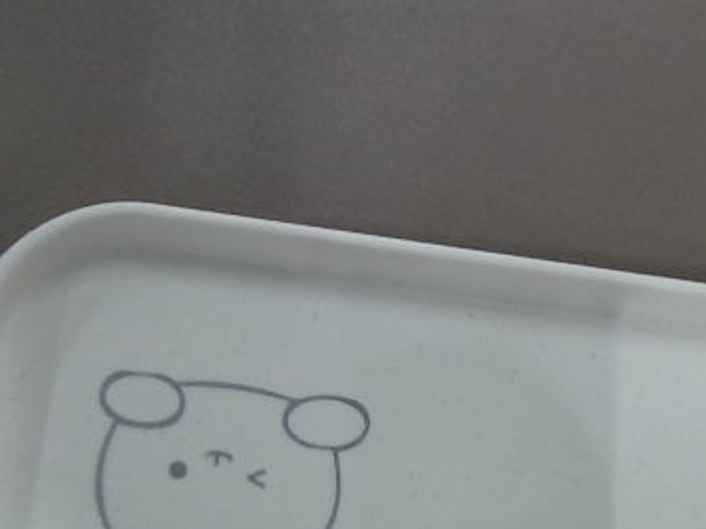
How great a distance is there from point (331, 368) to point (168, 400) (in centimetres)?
3.8

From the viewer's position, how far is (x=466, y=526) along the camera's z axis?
0.212m

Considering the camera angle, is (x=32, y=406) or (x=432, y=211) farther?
(x=432, y=211)

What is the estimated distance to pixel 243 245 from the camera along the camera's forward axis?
209 mm

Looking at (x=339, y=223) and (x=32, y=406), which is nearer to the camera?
(x=32, y=406)

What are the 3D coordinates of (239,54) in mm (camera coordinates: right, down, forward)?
(-28, -52, 223)

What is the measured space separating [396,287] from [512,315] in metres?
0.028

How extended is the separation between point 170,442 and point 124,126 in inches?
2.96

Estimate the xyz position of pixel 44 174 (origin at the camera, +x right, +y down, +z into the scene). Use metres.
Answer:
(-0.072, -0.021, 0.212)

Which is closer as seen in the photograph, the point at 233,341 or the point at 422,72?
the point at 233,341

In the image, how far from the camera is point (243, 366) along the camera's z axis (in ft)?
0.682

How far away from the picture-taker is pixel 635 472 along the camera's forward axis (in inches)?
8.65

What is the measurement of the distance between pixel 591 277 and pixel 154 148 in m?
0.108

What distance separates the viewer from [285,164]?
0.726 feet

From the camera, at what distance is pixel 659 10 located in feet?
0.796

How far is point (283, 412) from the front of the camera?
208 mm

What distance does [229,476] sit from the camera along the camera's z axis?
205mm

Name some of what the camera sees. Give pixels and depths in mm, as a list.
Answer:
- tray (273, 311): 211 mm
